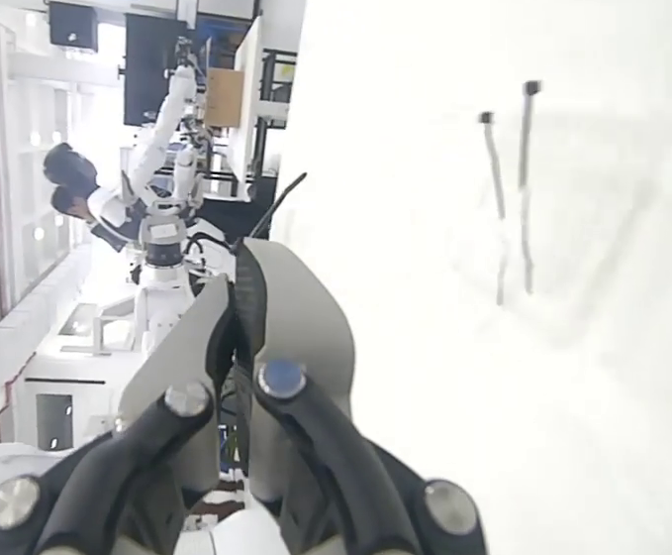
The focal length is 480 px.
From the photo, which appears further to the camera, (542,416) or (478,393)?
(478,393)

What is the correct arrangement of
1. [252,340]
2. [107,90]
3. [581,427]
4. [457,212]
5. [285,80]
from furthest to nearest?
1. [107,90]
2. [285,80]
3. [457,212]
4. [581,427]
5. [252,340]

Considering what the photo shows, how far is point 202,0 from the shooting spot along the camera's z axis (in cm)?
446.7

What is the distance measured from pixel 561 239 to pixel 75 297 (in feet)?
21.69

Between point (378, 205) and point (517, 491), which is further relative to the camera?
point (378, 205)

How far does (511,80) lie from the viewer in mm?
269

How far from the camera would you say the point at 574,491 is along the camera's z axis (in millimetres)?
209

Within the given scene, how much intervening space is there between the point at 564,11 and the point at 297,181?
0.47m

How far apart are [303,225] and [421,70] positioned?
316 millimetres

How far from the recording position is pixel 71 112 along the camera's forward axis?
501.8 cm

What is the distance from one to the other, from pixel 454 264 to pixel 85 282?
21.580 ft

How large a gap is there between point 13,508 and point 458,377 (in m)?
0.26

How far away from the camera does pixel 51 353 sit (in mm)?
5163

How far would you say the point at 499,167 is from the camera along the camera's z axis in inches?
10.71

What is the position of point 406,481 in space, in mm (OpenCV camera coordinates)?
(12, 35, 81)

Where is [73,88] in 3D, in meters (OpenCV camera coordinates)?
(-3.241, -2.380, 5.026)

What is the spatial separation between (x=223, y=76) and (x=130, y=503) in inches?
74.49

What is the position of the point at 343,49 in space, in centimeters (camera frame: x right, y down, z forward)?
(0.6, -26.6, 53.6)

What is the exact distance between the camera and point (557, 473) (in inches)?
8.57

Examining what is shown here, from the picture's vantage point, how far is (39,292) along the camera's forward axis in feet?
17.30

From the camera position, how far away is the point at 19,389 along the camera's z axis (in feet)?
16.32

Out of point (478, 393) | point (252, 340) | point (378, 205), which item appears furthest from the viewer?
point (378, 205)

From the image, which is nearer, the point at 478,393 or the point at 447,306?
the point at 478,393
